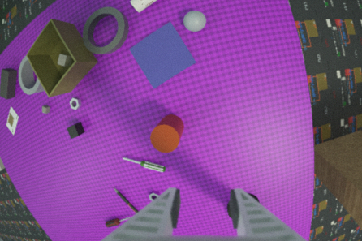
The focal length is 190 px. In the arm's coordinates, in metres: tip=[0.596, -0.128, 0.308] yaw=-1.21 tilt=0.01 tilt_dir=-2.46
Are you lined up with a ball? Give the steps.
Ball: at (195, 20)
Where the gripper would land: (205, 102)
Gap right in the picture ≈ -0.018 m
Gap up in the picture ≈ 0.161 m
Picture right, in the arm's axes = (cos(yaw), sin(yaw)) = (cos(-1.21), sin(-1.21)) = (0.353, -0.936)
Picture up, in the arm's axes = (-sin(yaw), cos(yaw)) = (0.936, 0.353)
Move = gap right × picture right + gap up × picture up = -0.018 × (0.353, -0.936) + 0.161 × (0.936, 0.353) = (0.144, 0.074) m
New position = tip + move = (0.596, -0.128) + (0.144, 0.074) = (0.740, -0.054) m
Distance to move = √(0.144² + 0.074²) = 0.162 m
Lined up (within 0.02 m)? 0.162 ≥ 0.02, so no
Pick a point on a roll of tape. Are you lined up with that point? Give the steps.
Roll of tape: at (94, 22)
Where the gripper would land: (205, 102)
Gap right in the picture ≈ -0.242 m
Gap up in the picture ≈ 0.195 m
Picture right, in the arm's axes = (cos(yaw), sin(yaw)) = (cos(-1.21), sin(-1.21)) = (0.353, -0.936)
Picture up, in the arm's axes = (-sin(yaw), cos(yaw)) = (0.936, 0.353)
Move = gap right × picture right + gap up × picture up = -0.242 × (0.353, -0.936) + 0.195 × (0.936, 0.353) = (0.097, 0.295) m
New position = tip + move = (0.596, -0.128) + (0.097, 0.295) = (0.693, 0.167) m
Distance to move = √(0.097² + 0.295²) = 0.311 m
Lined up (within 0.02 m)? 0.311 ≥ 0.02, so no
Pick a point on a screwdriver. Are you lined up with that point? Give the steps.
Screwdriver: at (148, 165)
Where the gripper would land: (205, 102)
Gap right in the picture ≈ -0.130 m
Gap up in the picture ≈ -0.141 m
Picture right, in the arm's axes = (cos(yaw), sin(yaw)) = (cos(-1.21), sin(-1.21)) = (0.353, -0.936)
Picture up, in the arm's axes = (-sin(yaw), cos(yaw)) = (0.936, 0.353)
Move = gap right × picture right + gap up × picture up = -0.130 × (0.353, -0.936) + (-0.141) × (0.936, 0.353) = (-0.178, 0.072) m
New position = tip + move = (0.596, -0.128) + (-0.178, 0.072) = (0.418, -0.056) m
Distance to move = √((-0.178)² + 0.072²) = 0.192 m
Lined up (within 0.02 m)? 0.192 ≥ 0.02, so no
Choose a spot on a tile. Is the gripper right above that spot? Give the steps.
Tile: at (162, 55)
Where the gripper would land: (205, 102)
Gap right in the picture ≈ -0.085 m
Gap up in the picture ≈ 0.100 m
Picture right, in the arm's axes = (cos(yaw), sin(yaw)) = (cos(-1.21), sin(-1.21)) = (0.353, -0.936)
Picture up, in the arm's axes = (-sin(yaw), cos(yaw)) = (0.936, 0.353)
Move = gap right × picture right + gap up × picture up = -0.085 × (0.353, -0.936) + 0.100 × (0.936, 0.353) = (0.064, 0.115) m
New position = tip + move = (0.596, -0.128) + (0.064, 0.115) = (0.660, -0.013) m
Distance to move = √(0.064² + 0.115²) = 0.132 m
Lined up (within 0.02 m)? 0.132 ≥ 0.02, so no
